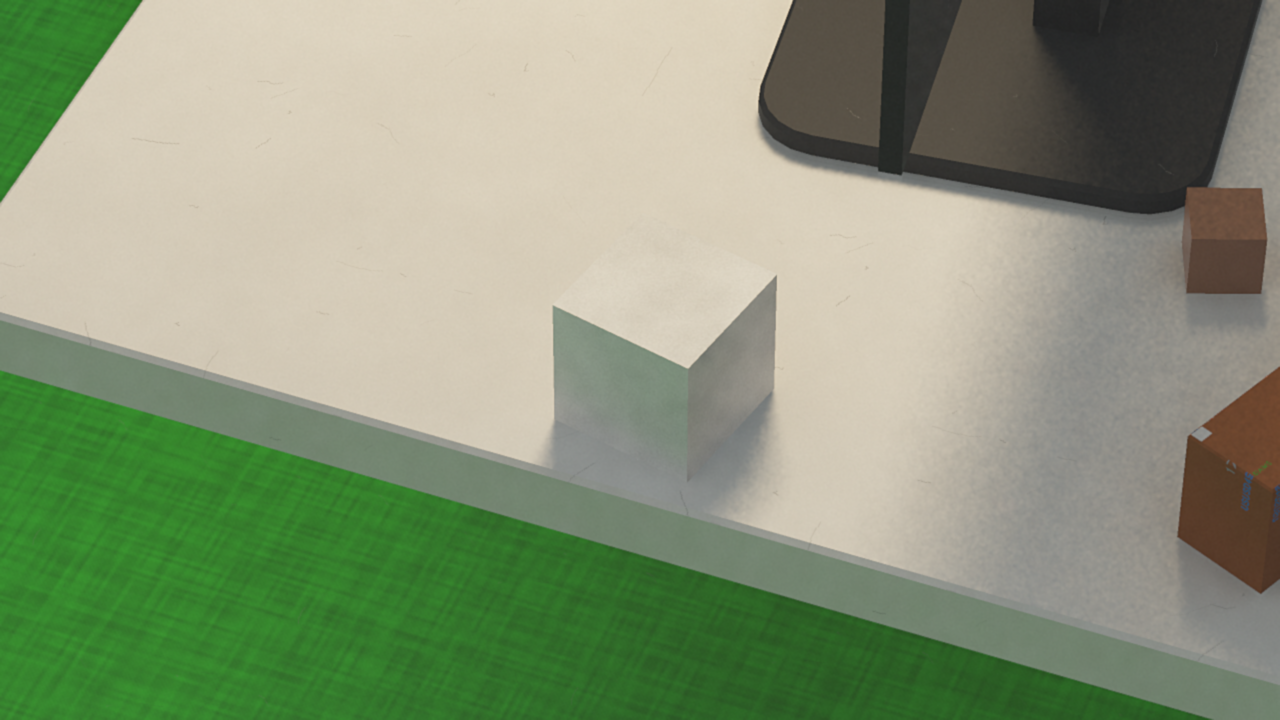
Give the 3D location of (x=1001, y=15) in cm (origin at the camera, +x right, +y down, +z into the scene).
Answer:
(13.5, -12.9, 201.0)

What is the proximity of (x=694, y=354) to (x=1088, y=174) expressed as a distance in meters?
0.21

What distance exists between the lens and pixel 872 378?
188.8cm

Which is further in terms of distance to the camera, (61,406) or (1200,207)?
(61,406)

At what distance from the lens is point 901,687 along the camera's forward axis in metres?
2.98

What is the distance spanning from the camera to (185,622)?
3.02m

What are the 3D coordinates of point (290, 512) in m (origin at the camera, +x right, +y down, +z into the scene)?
(-0.201, 0.088, 3.081)

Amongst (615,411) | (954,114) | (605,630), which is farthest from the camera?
(605,630)

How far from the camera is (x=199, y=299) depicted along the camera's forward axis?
1.92 m

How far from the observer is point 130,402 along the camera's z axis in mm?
1915

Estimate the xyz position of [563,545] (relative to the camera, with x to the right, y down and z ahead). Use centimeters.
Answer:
(-4.4, 10.6, 306.2)

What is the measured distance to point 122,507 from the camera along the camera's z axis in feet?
10.12

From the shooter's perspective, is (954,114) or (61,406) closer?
(954,114)

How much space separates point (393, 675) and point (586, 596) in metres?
0.12

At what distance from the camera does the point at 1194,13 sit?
2.01 metres

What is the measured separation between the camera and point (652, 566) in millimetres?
3051

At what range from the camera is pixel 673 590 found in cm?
303.7

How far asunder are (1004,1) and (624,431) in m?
0.27

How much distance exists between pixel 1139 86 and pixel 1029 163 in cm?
6.0

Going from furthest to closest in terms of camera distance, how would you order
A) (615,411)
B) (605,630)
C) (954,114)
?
(605,630)
(954,114)
(615,411)

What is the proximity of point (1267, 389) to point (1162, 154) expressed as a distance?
16.8 centimetres

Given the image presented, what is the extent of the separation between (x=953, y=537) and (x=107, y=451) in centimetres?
134.8
